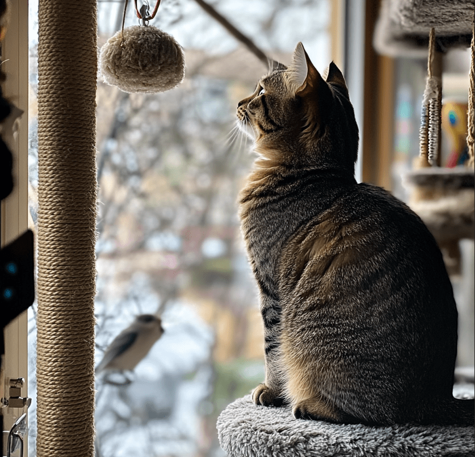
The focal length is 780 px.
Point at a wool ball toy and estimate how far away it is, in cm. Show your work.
Pixel: (142, 60)
Edges: (99, 57), (184, 64)
Span in the image = sqrt((184 - 99)^2 + (64 - 57)^2) = 85 px
True span ≈ 9.3 cm
Distance from the camera = focal length * true span / span in the image = 780 * 9.3 / 85 = 85.3 cm
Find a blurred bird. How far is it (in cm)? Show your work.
Pixel: (131, 344)
Edges: (96, 373), (159, 317)
Span in the image = sqrt((159 - 96)^2 + (373 - 317)^2) = 84 px
True span ≈ 11.6 cm
Distance from the camera = focal length * true span / span in the image = 780 * 11.6 / 84 = 107.7 cm
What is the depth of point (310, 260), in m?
0.854
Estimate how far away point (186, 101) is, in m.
1.164
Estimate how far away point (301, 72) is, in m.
0.873
